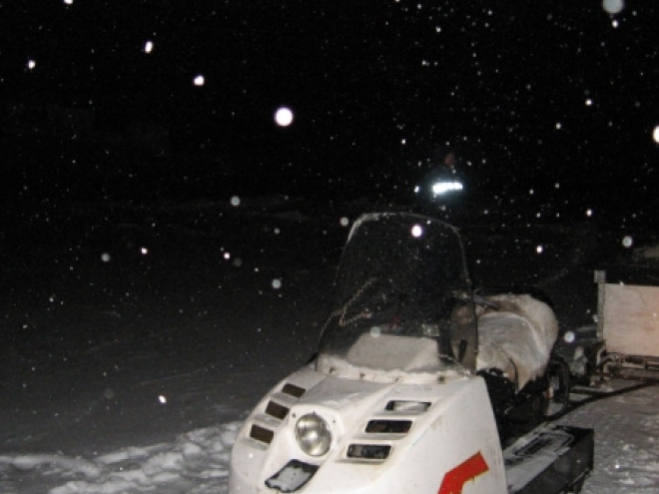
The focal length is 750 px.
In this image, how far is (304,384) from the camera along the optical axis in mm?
3308

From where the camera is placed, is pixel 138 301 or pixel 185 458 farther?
pixel 138 301

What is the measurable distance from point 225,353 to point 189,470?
9.60ft

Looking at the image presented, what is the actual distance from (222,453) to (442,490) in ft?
8.62

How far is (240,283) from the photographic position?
11809 millimetres

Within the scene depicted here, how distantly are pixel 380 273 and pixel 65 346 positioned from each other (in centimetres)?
543

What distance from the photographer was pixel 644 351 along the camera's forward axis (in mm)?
6495

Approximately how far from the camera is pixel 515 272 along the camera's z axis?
12.7 metres

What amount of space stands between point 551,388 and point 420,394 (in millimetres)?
2481

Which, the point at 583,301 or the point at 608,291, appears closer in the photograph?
the point at 608,291

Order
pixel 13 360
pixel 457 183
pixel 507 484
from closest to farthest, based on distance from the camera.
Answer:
pixel 507 484
pixel 13 360
pixel 457 183

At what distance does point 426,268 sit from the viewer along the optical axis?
3.60 m

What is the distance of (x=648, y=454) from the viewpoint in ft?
16.6

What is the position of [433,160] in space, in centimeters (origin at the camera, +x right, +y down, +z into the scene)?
(384, -320, 2753)

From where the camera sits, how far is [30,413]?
6.02m

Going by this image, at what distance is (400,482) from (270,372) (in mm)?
4434

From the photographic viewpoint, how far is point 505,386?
3941 mm

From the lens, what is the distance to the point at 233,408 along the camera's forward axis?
6066mm

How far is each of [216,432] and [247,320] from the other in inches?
152

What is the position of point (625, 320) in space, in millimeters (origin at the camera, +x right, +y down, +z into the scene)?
(2584, 645, 6501)

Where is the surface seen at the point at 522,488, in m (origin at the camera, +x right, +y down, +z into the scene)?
(0.93, 1.17, 3.60)

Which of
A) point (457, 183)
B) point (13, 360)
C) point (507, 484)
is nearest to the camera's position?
point (507, 484)

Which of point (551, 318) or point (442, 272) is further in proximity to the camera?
point (551, 318)
